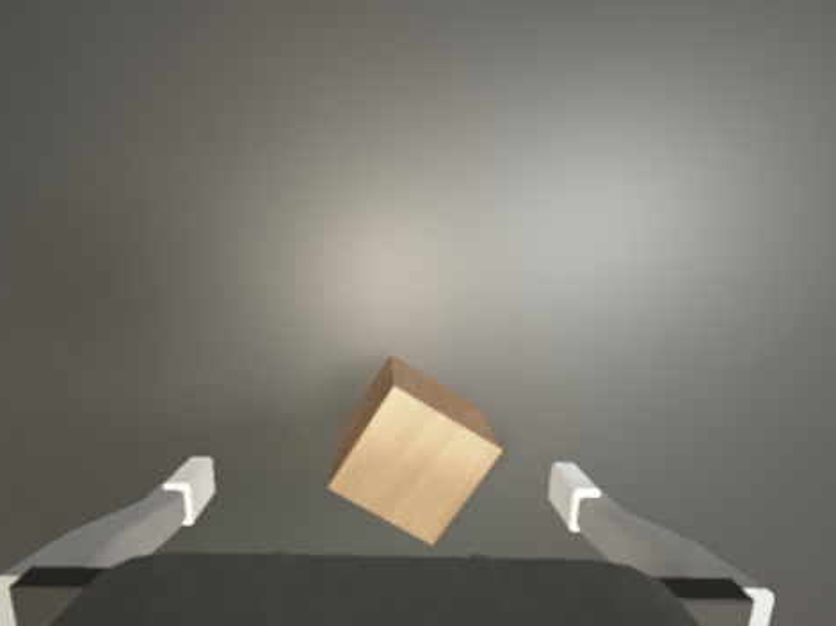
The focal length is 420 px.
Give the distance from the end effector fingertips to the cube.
I estimate 1.9cm.
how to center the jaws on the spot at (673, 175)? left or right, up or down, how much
About 9.5cm to the right and 9.4cm up.
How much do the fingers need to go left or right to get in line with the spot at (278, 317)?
About 3.6cm to the left, I think.
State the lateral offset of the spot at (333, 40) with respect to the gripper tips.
1.5cm to the left, more or less.
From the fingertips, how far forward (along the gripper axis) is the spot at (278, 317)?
Close to 2.5cm.
